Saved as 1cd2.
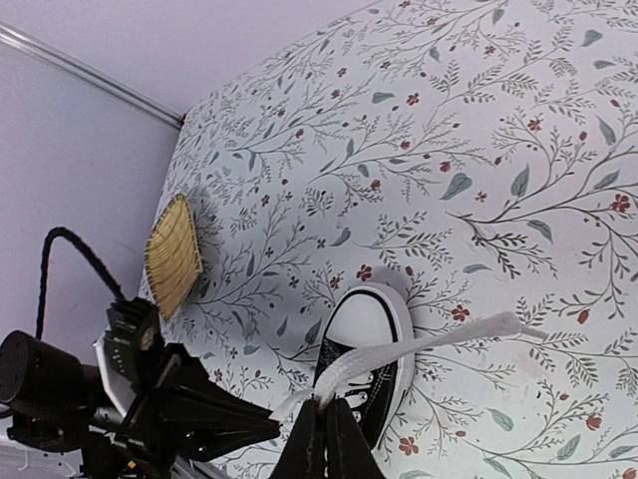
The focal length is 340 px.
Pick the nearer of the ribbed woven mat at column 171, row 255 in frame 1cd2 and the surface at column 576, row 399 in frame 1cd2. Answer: It looks like the surface at column 576, row 399 in frame 1cd2 is nearer.
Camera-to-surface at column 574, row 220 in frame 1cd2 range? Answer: The depth is 21.5 cm.
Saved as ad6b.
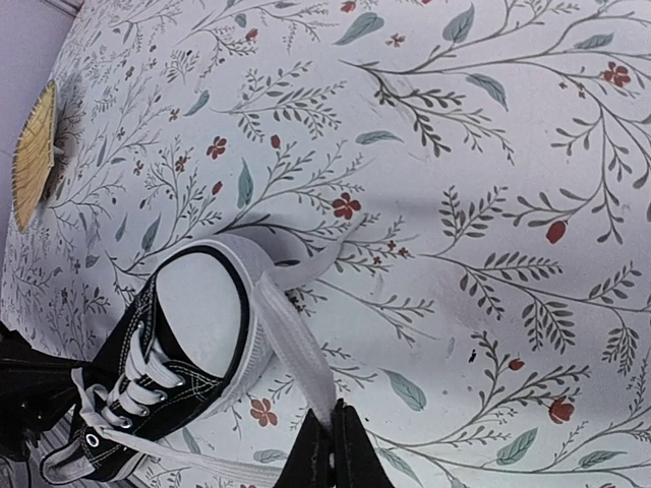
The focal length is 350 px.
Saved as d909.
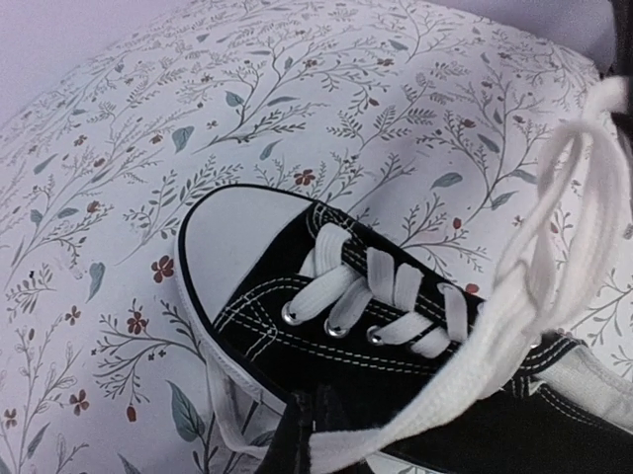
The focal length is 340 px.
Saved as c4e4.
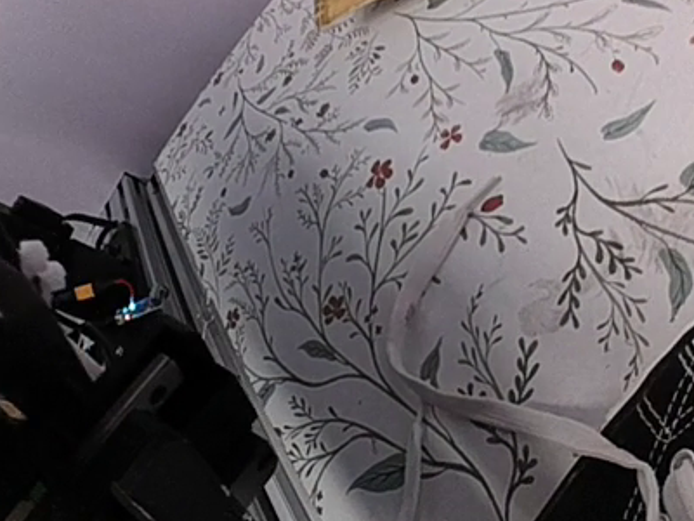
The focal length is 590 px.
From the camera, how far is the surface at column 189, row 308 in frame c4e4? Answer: 40.8 cm from the camera.
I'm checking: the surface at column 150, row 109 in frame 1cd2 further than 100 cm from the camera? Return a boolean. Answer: False
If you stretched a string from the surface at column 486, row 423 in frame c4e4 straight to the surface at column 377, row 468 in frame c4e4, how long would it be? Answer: That's roughly 5.5 cm.
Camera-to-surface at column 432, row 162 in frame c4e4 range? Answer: That's 29.0 cm.
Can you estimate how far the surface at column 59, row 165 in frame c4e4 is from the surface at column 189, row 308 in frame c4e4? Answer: Roughly 35.8 cm.
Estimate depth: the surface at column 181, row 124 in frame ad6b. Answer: I'd say 23.9 cm.
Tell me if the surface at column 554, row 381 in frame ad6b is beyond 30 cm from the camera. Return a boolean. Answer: False
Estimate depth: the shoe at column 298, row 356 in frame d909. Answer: Roughly 12.1 cm.
